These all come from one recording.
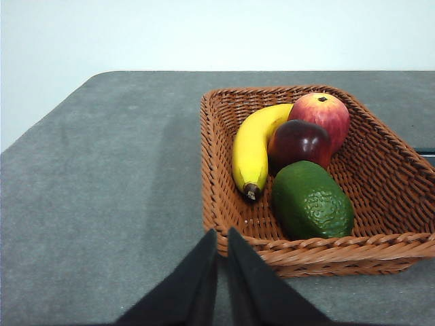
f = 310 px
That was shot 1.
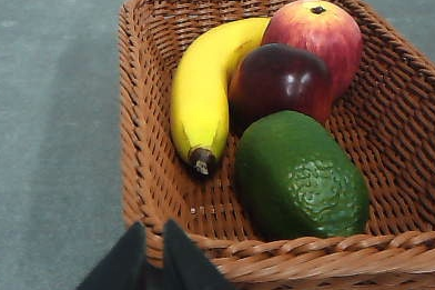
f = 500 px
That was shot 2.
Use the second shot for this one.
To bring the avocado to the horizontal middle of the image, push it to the left.
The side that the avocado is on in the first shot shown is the right.
